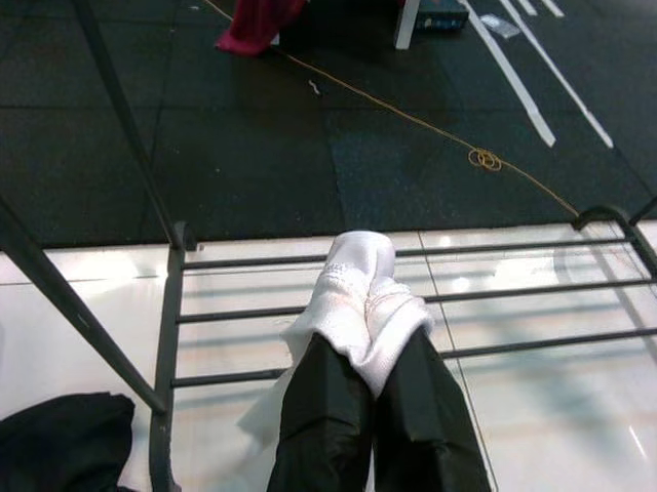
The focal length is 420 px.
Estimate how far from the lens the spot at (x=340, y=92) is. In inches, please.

It's roughly 48.7 inches from the lens.

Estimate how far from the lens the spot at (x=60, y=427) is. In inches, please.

It's roughly 25.3 inches from the lens.

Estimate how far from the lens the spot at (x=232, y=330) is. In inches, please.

It's roughly 31.8 inches from the lens.

